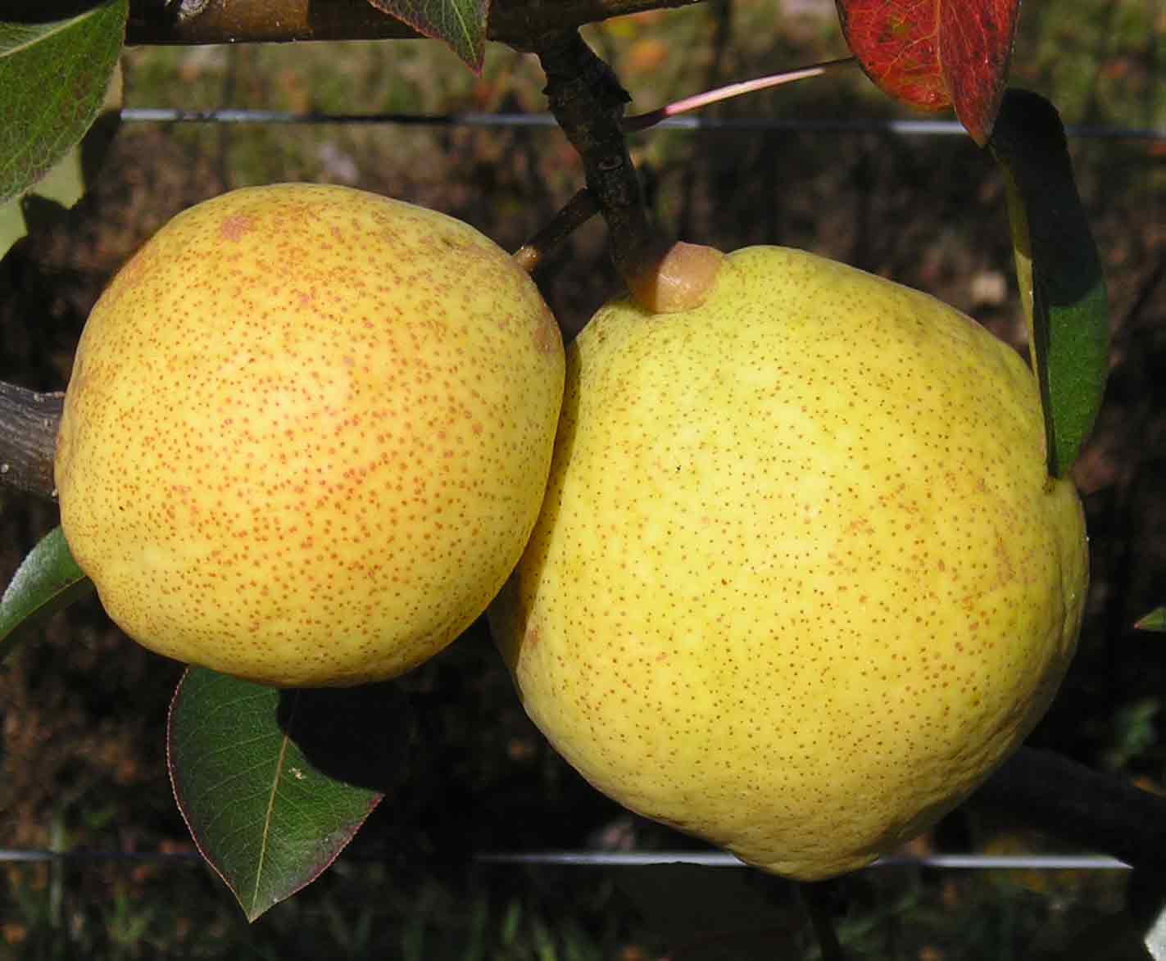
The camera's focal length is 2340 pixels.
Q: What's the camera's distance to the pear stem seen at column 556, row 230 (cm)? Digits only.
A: 34.4
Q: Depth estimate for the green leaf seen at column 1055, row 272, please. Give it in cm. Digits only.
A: 33.8
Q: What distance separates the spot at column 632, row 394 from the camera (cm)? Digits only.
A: 33.8
